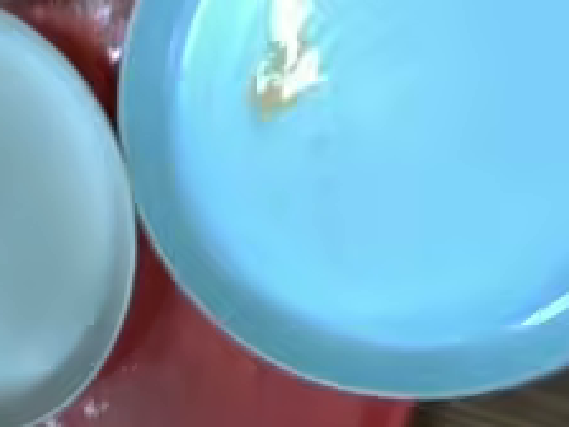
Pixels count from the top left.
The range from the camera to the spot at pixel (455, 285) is 29 centimetres.
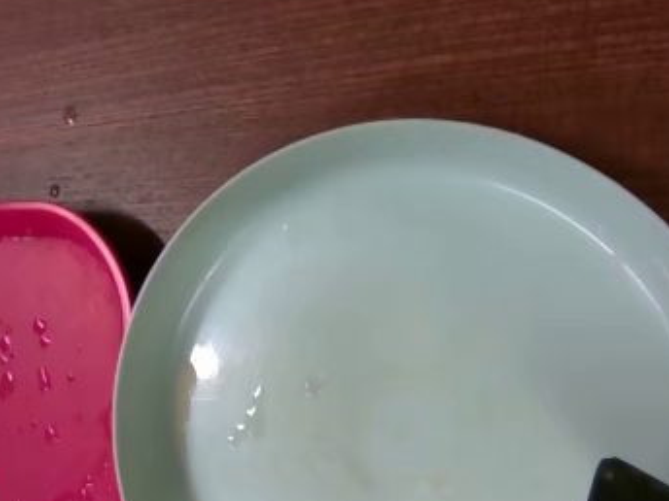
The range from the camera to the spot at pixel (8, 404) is 25 centimetres.
